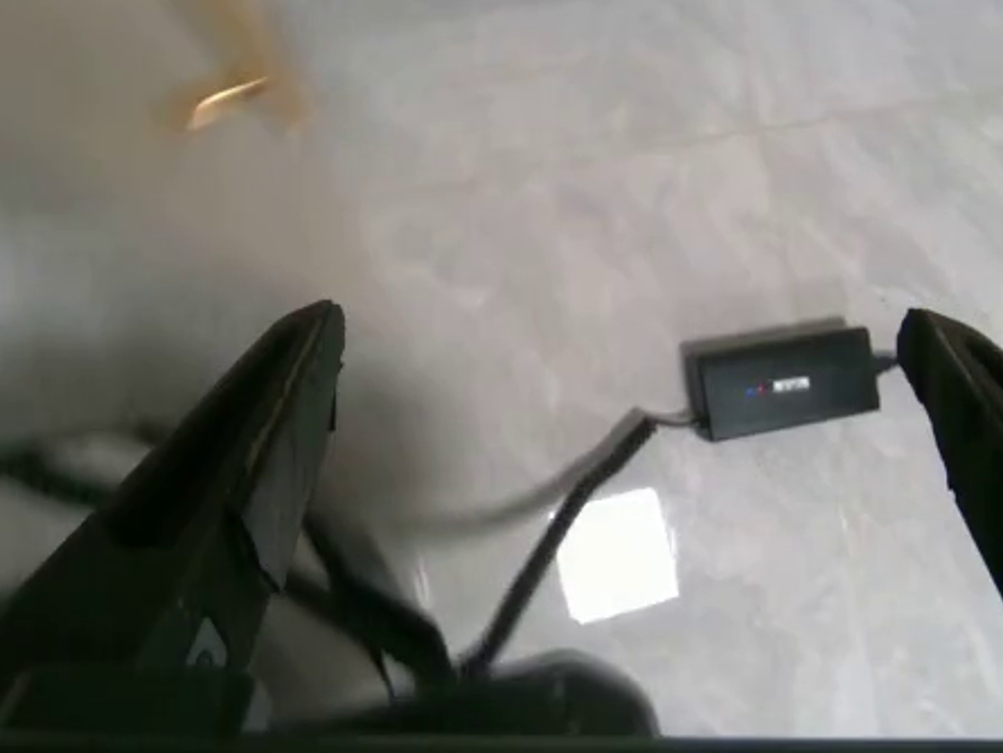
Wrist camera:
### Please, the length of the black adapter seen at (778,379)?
Looks like 20.7 cm.

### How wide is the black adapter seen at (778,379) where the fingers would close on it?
I'd put it at 10.0 cm.

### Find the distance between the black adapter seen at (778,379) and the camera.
I'd say 77.2 cm.

